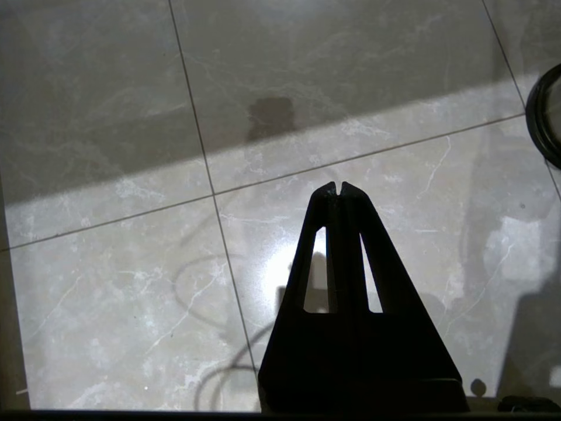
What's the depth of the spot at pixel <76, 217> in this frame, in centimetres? approximately 71.2 centimetres
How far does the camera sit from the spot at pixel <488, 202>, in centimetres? approximately 66.9 centimetres
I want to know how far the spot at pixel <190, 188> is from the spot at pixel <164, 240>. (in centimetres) approximately 10.2 centimetres
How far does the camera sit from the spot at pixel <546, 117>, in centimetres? approximately 66.3 centimetres
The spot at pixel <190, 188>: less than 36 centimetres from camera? no
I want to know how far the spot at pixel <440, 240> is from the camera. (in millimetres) approximately 662 millimetres
